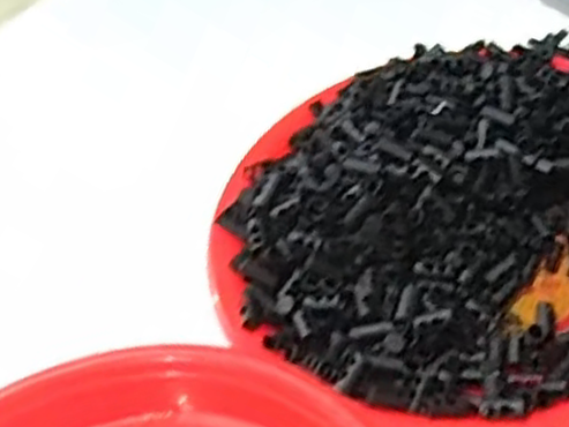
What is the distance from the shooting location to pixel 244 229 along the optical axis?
42.9cm

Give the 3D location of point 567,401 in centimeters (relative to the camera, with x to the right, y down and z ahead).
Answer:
(11.8, 7.9, 33.4)

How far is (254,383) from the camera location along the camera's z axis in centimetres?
36.8

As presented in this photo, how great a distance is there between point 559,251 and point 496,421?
4.34 inches

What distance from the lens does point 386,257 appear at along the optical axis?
402 millimetres

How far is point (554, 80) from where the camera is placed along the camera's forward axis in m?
0.43

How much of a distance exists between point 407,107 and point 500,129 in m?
0.05

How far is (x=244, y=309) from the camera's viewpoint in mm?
392

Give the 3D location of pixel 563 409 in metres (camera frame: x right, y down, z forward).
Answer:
(0.115, 0.082, 0.331)

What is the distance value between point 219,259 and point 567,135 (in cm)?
18.6

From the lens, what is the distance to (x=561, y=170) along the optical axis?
1.349 ft

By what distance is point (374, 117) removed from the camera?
0.45 metres

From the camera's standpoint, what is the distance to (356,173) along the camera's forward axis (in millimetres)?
413

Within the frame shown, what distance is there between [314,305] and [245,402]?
0.05m

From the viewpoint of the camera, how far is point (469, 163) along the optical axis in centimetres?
41.2

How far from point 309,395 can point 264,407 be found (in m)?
0.02

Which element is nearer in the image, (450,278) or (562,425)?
(562,425)

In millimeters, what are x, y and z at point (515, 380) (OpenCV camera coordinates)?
(103, 75, 361)

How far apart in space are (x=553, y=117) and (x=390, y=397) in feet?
0.57
